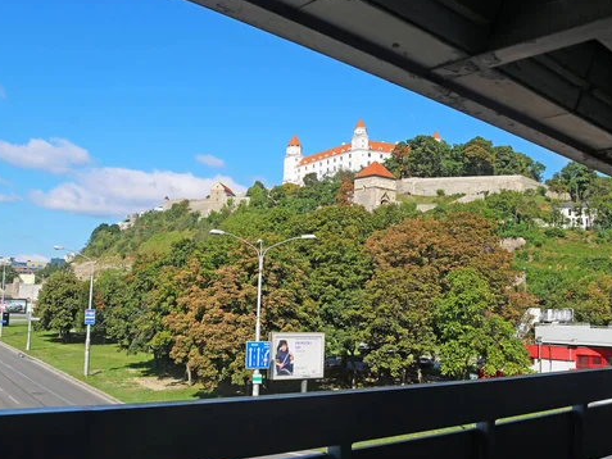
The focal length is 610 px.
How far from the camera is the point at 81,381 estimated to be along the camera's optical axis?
37523 millimetres

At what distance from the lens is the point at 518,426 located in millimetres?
3792

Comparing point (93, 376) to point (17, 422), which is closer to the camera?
point (17, 422)

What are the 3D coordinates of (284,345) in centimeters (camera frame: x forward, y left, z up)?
(2666, 93, -501)

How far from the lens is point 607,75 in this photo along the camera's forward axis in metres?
6.11

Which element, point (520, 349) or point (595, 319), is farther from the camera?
point (595, 319)

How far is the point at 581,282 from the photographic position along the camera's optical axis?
216ft

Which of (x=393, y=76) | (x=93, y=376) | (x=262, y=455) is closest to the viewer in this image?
(x=262, y=455)

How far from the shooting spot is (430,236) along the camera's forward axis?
138 ft

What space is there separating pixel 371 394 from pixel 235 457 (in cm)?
79

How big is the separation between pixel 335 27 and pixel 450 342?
3050cm

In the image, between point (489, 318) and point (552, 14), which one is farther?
point (489, 318)

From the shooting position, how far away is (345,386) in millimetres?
35256

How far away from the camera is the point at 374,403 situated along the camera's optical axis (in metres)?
2.87

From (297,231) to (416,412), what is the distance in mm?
45054

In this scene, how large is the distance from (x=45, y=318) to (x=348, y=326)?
1857 inches

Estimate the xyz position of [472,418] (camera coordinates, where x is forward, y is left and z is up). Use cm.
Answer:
(337, -92, -104)

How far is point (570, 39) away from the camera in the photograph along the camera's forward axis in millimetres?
4344

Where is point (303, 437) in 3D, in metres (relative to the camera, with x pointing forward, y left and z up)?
(2.58, 0.01, -0.87)

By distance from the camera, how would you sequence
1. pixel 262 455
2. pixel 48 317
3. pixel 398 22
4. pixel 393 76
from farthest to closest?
pixel 48 317 → pixel 393 76 → pixel 398 22 → pixel 262 455

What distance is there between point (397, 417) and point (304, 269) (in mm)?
33695

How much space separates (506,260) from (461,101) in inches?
1581

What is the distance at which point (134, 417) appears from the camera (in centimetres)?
209
